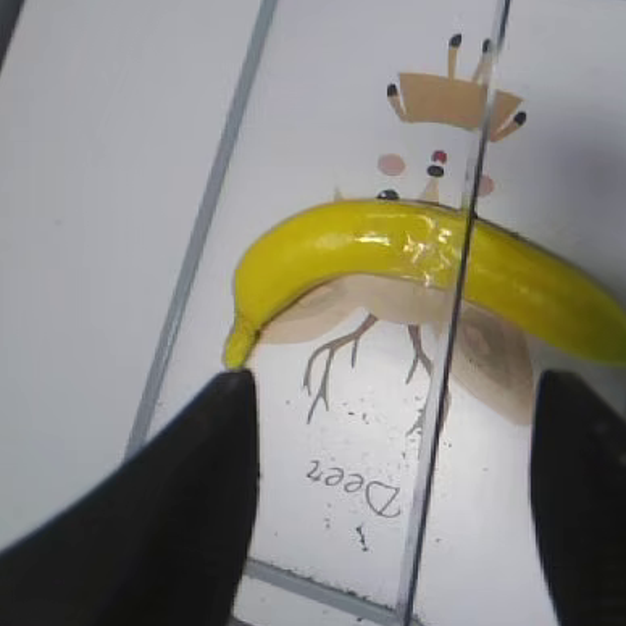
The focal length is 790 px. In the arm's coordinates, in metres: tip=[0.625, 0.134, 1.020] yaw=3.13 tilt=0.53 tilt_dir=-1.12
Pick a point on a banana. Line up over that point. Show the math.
Banana: at (400, 239)
Where the gripper would land: (523, 355)
Error right in the image: about -0.048 m
Error up in the image: about 0.048 m
Image right, in the arm's axes = (cos(yaw), sin(yaw)) = (cos(3.13), sin(3.13)) = (-1.000, 0.012)
Image up, in the arm's axes = (-sin(yaw), cos(yaw)) = (-0.012, -1.000)
Move = error right * image right + error up * image up = -0.048 * (-1.000, 0.012) + 0.048 * (-0.012, -1.000) = (0.047, -0.049) m
New position = tip + move = (0.625, 0.134) + (0.047, -0.049) = (0.672, 0.085) m
Distance to move = sqrt(0.047^2 + (-0.049)^2) = 0.068 m
Already lined up (within 0.02 m)? 0.068 >= 0.02, so no
